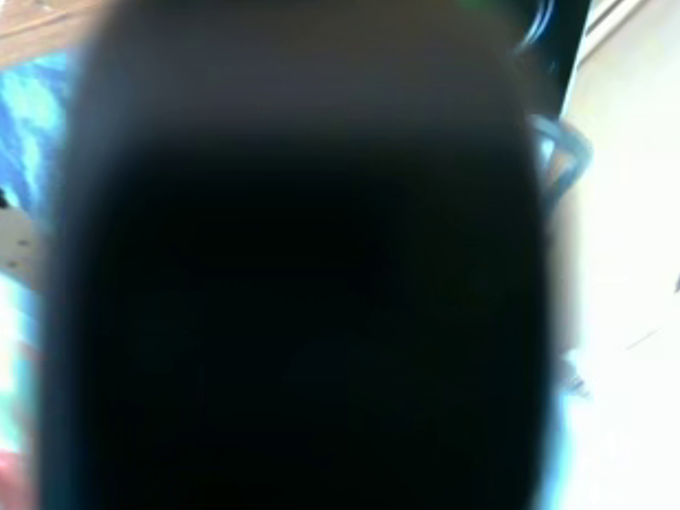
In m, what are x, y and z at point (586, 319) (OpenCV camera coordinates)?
(0.296, 0.081, 0.948)

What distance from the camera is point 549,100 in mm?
247

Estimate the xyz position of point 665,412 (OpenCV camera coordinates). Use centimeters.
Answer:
(40.0, 19.8, 97.8)

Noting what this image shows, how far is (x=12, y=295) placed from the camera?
0.383m

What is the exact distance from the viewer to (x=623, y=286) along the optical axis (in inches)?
36.14

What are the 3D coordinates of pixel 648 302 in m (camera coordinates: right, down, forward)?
(0.355, 0.056, 0.919)

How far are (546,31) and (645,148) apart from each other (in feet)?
2.176

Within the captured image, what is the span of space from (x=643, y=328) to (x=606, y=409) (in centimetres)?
12.9

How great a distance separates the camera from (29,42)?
2.197 feet

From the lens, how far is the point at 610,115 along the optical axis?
0.836m

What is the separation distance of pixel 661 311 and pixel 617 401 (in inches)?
5.51

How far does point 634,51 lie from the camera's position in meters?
0.804

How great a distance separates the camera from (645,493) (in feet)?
3.406

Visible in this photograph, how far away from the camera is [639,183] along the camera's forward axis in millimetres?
862

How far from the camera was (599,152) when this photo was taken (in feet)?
2.812
